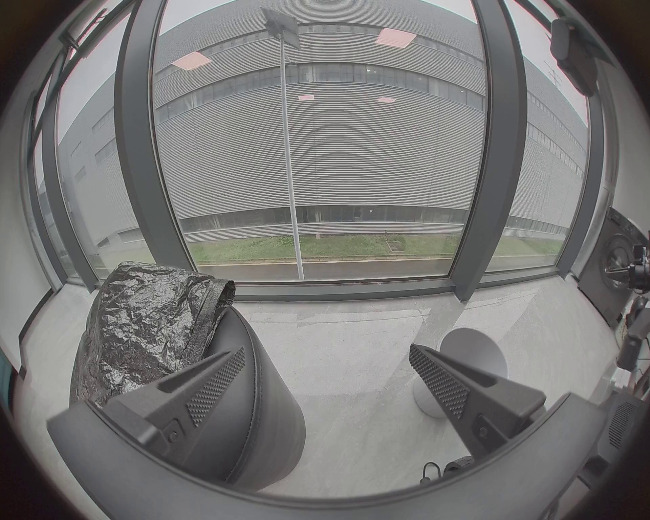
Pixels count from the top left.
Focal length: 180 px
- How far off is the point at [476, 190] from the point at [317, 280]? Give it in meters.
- 0.80 meters
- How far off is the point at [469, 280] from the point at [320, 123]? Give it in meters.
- 0.84 meters
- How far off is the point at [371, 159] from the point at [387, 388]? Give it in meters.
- 0.72 meters
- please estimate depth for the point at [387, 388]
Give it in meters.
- 0.45 meters
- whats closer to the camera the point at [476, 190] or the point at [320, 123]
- The point at [320, 123]
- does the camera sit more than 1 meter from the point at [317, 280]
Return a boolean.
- False
